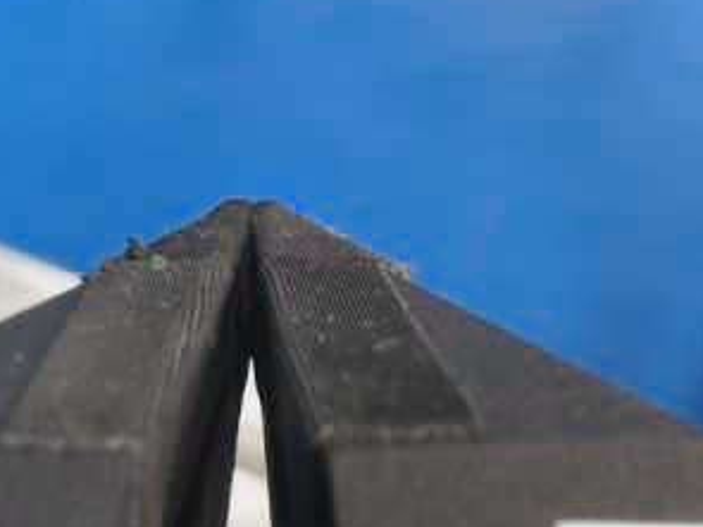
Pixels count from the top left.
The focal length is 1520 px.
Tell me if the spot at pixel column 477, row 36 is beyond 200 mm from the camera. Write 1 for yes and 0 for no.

1

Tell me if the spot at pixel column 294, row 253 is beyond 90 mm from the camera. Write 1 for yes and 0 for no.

1

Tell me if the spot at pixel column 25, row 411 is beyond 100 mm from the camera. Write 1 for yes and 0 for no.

0

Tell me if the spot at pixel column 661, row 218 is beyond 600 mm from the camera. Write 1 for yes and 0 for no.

0

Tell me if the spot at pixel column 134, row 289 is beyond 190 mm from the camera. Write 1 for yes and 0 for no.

0

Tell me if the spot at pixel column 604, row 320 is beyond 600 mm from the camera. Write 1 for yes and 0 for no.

0

